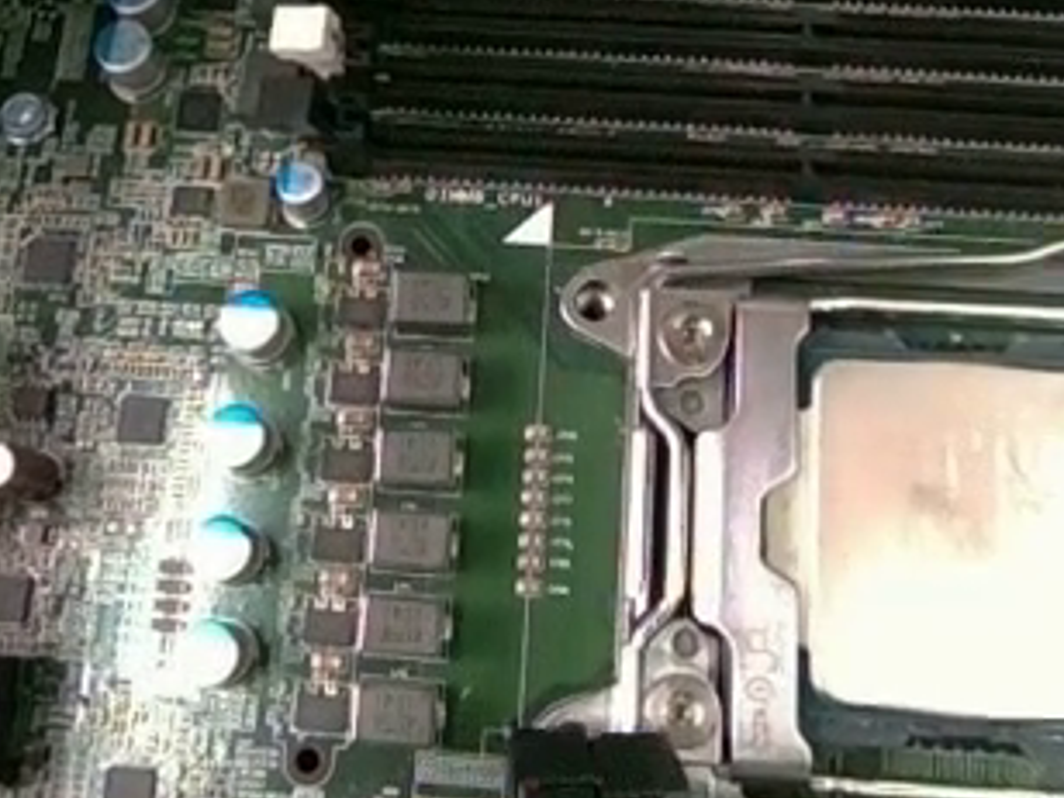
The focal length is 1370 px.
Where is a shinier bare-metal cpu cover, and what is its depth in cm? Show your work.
Position in the image: (962, 557)
Endpoints: (947, 712), (959, 360)
Size in pixels = sqrt((959 - 947)^2 + (712 - 360)^2) = 352 px
Real size: about 4.2 cm
Depth = focal length * real size / size in pixels = 1370 * 4.2 / 352 = 16.3 cm
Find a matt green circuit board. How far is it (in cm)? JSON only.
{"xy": [77, 402], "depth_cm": 18.2}
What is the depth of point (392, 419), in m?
0.177
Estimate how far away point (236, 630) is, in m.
0.168
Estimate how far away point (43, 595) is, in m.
0.175
